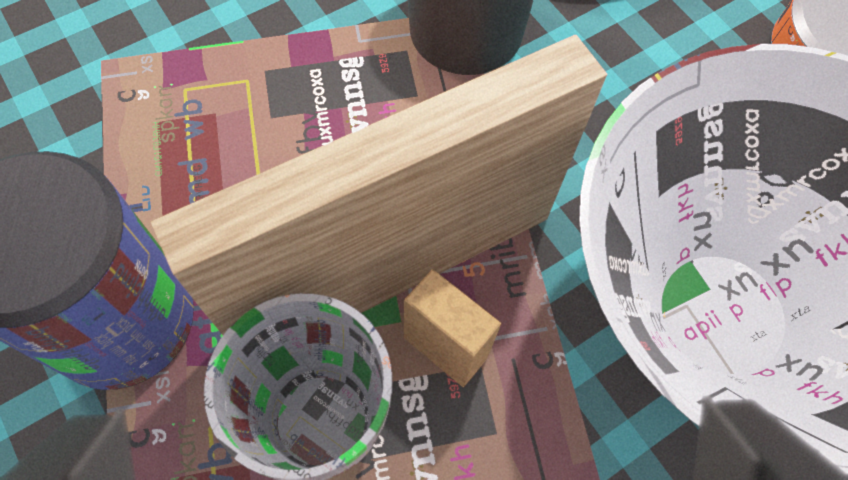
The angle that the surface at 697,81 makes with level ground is 61°.
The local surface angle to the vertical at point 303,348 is 10°.
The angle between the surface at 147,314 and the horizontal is 90°.
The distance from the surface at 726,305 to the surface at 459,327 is 161 mm.
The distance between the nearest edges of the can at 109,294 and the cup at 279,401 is 45 mm.
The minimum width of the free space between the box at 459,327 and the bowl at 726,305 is 46 mm.
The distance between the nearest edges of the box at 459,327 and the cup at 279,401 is 24 mm.
